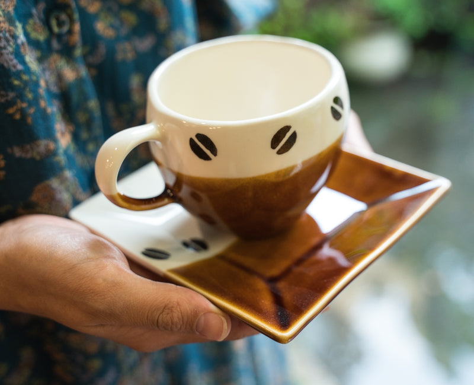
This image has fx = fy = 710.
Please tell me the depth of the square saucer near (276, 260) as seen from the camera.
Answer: 32.8 cm
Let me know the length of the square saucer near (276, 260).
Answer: 17.5 cm
